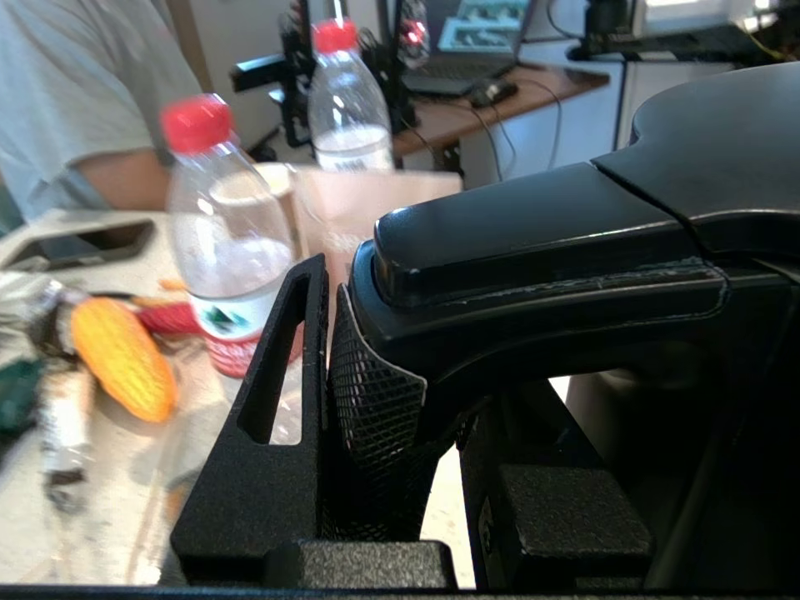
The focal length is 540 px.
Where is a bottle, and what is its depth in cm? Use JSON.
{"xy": [347, 101], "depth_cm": 41.8}
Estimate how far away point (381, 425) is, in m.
0.08
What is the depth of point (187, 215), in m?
0.27
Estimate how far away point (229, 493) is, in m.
0.07
